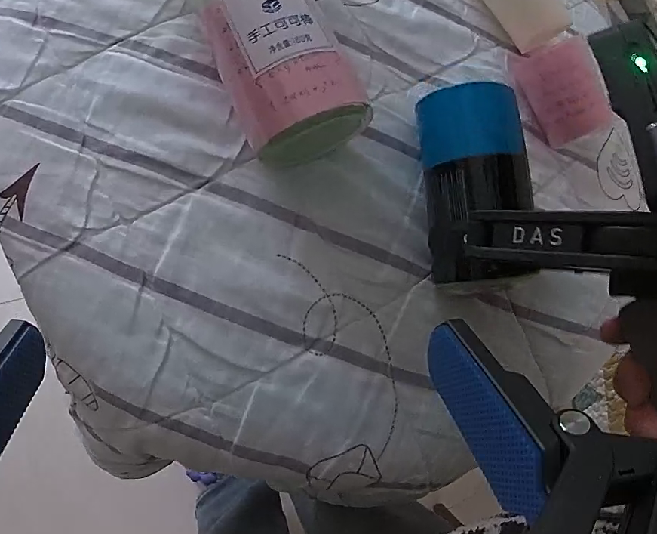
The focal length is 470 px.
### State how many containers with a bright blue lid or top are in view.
There is one container with a bright blue top.

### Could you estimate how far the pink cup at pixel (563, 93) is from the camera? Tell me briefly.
Approximately 27.7 centimetres.

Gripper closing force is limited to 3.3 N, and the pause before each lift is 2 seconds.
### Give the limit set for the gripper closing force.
The gripper closing force is limited to 3.3 N.

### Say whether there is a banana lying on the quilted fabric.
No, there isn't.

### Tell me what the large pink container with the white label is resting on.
It is resting on the light grey quilted fabric with darker stripes.

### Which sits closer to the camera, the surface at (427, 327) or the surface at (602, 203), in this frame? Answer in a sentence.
The closer one is the surface at (427, 327).

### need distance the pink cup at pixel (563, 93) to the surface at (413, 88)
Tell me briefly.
Estimated: 10.9 centimetres.

